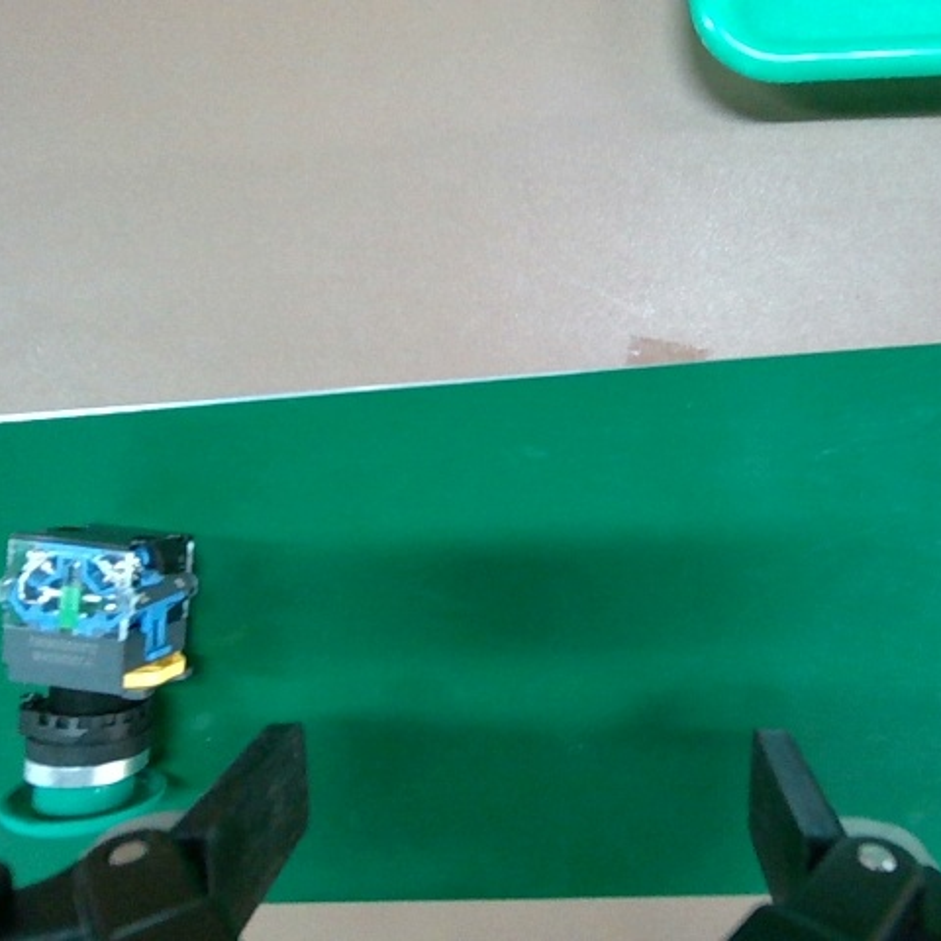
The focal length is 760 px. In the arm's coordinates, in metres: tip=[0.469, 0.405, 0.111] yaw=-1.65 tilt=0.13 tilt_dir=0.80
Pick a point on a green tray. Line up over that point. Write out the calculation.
Green tray: pixel (779, 40)
Where the gripper would land: (561, 683)
Gap right in the image ≈ 0.069 m
Gap up in the image ≈ 0.197 m
Image right, in the arm's axes = (cos(yaw), sin(yaw)) = (cos(-1.65), sin(-1.65)) = (-0.079, -0.997)
Image up, in the arm's axes = (-sin(yaw), cos(yaw)) = (0.997, -0.079)
Move = gap right × image right + gap up × image up = 0.069 × (-0.079, -0.997) + 0.197 × (0.997, -0.079) = (0.191, -0.084) m
Goal = tip + move = (0.469, 0.405) + (0.191, -0.084) = (0.660, 0.321) m
Length of the move = √(0.191² + (-0.084)²) = 0.209 m
Lined up before the move (within 0.02 m)? 0.209 ≥ 0.02, so no
